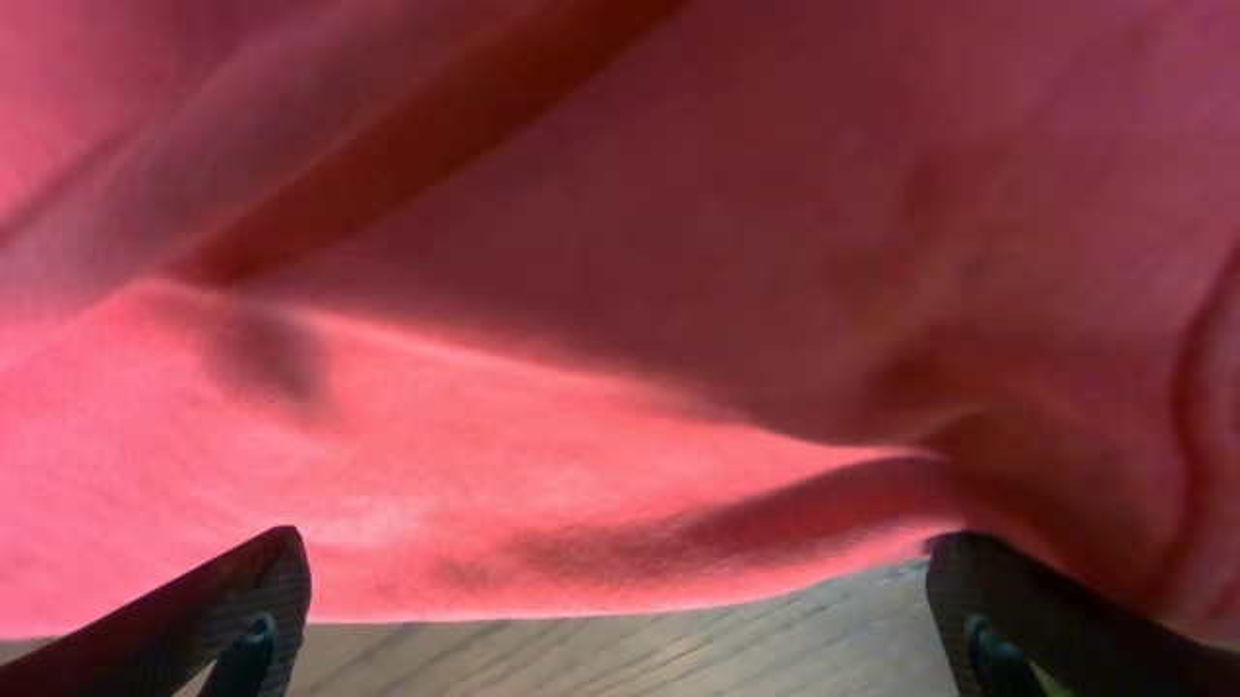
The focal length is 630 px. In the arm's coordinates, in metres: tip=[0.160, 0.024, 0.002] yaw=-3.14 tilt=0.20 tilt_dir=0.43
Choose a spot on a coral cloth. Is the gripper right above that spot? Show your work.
Coral cloth: pixel (634, 303)
Spot straight below the gripper: (632, 494)
Gap right in the image ≈ 0.000 m
Gap up in the image ≈ 0.037 m
Image right, in the arm's axes = (cos(yaw), sin(yaw)) = (cos(-3.14), sin(-3.14)) = (-1.000, -0.002)
Image up, in the arm's axes = (-sin(yaw), cos(yaw)) = (0.002, -1.000)
Move = gap right · image right + gap up · image up = 0.000 · (-1.000, -0.002) + 0.037 · (0.002, -1.000) = (0.000, -0.037) m
Target = tip + move = (0.160, 0.024) + (0.000, -0.037) = (0.160, -0.013) m
Length of the move = √(0.000² + (-0.037)²) = 0.037 m
Lined up (within 0.02 m)? 0.037 ≥ 0.02, so no
